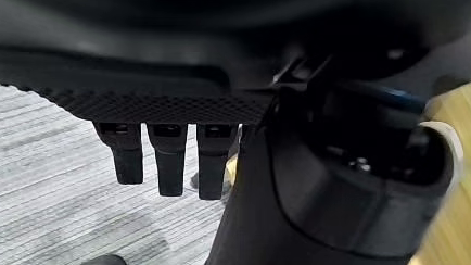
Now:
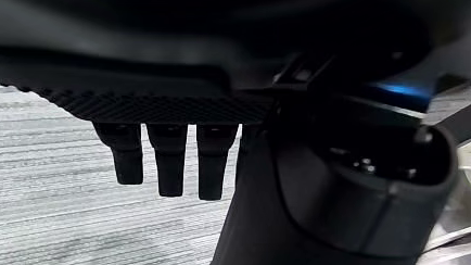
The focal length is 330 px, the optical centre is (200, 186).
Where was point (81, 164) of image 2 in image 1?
[12, 139]
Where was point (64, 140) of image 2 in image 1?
out of view
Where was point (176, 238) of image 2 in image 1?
[130, 194]
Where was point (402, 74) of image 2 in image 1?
on the gripper
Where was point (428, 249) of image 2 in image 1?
hidden
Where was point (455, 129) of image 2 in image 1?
hidden
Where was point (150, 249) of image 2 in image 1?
[106, 210]
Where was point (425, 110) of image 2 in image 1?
on the gripper
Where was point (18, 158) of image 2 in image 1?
out of view
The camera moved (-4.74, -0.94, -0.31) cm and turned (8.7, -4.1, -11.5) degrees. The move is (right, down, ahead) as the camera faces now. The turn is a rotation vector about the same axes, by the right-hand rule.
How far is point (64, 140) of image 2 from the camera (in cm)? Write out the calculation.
Match in image 1: out of view, so can't triangulate
Estimated depth ~ 57.5 cm
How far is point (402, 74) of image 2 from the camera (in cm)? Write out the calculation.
Match in image 1: it moves with the camera, so can't triangulate
Estimated depth ~ 5.4 cm
